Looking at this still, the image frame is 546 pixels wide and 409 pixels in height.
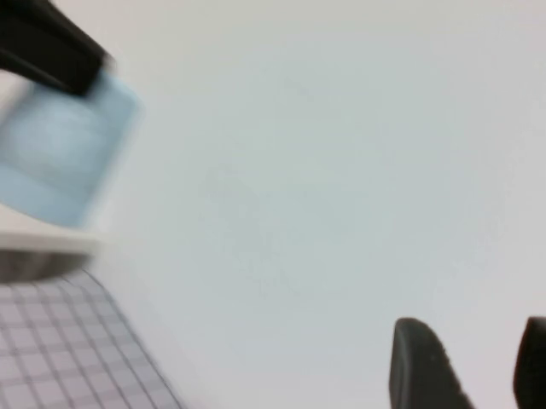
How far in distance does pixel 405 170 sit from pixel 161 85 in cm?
40.1

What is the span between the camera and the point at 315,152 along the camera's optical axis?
58.3 cm

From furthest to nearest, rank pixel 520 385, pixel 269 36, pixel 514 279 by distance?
pixel 269 36, pixel 514 279, pixel 520 385

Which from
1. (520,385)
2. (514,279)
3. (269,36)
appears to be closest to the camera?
(520,385)

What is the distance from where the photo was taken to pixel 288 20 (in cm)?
61.7

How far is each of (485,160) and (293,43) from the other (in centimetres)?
26.7

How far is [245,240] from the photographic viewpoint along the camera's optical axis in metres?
0.642

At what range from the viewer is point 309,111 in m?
0.590

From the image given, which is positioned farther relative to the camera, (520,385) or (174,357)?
(174,357)

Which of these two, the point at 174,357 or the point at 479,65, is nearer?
the point at 479,65

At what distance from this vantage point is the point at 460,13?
1.599 feet

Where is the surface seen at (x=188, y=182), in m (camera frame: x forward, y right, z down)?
(0.707, -0.106, -0.038)

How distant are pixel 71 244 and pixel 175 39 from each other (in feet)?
1.149

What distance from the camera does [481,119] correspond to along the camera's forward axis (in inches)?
18.58

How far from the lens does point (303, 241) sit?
58.8 cm

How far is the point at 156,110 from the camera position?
2.475 ft

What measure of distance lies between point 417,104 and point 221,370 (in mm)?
394

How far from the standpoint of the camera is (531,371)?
10.9cm

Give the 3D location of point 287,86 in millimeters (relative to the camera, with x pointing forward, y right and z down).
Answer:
(612, 24, -148)

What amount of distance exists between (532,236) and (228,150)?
36.9 centimetres

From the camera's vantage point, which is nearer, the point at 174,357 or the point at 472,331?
the point at 472,331

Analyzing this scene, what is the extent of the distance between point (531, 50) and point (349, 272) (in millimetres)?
267

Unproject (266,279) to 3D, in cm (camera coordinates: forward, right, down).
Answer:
(61.6, 0.0, 8.3)
